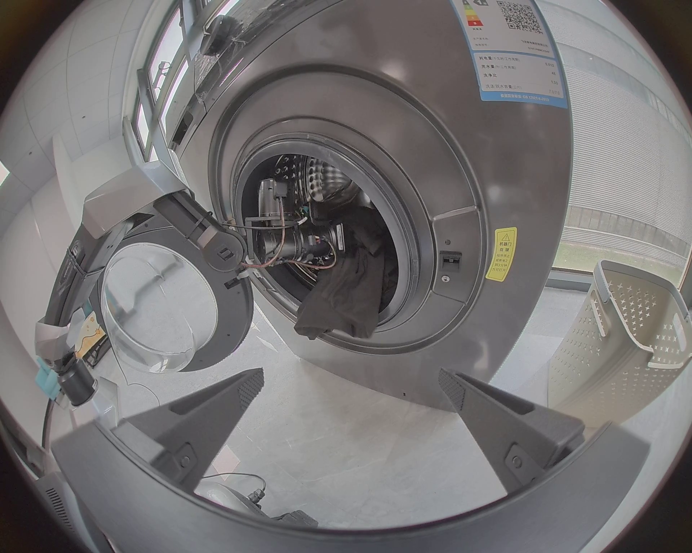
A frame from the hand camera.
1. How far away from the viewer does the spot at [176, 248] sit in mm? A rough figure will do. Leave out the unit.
281
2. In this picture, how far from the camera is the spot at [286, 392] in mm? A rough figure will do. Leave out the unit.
561
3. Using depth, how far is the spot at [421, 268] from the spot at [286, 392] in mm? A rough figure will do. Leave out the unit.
615
